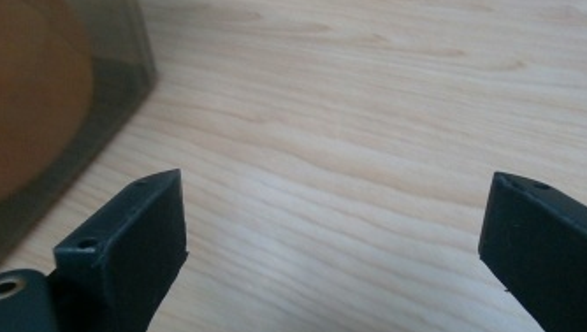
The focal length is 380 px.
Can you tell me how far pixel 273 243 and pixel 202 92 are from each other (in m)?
0.10

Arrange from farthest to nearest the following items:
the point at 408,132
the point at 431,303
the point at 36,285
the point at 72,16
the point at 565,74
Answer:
1. the point at 565,74
2. the point at 408,132
3. the point at 72,16
4. the point at 431,303
5. the point at 36,285

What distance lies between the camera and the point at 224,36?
0.822 ft

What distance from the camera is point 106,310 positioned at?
0.06m

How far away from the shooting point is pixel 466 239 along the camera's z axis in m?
0.15

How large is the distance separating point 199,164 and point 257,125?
3.6 centimetres

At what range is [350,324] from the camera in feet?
0.42

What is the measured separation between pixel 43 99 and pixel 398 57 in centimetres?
18.3

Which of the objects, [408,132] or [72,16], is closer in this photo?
[72,16]

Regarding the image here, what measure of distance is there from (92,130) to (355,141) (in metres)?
0.13

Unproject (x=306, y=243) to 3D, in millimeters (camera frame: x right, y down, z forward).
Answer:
(5, 31, 150)

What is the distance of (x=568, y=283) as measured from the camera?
70mm

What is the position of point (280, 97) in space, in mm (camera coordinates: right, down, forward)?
(-7, -37, 208)

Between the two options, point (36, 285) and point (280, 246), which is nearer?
point (36, 285)

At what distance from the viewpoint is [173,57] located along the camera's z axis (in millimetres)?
237

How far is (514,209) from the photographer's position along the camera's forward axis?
85mm

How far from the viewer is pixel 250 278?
0.464ft

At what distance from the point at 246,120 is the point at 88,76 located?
7.5 centimetres

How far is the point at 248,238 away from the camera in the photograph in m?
0.15

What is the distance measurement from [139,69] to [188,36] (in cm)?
5.8

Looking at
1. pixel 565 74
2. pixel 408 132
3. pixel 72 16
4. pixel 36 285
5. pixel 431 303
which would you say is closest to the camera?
pixel 36 285

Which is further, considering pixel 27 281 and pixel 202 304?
pixel 202 304

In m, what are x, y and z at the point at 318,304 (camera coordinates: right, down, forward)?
(0.009, 0.049, 0.134)
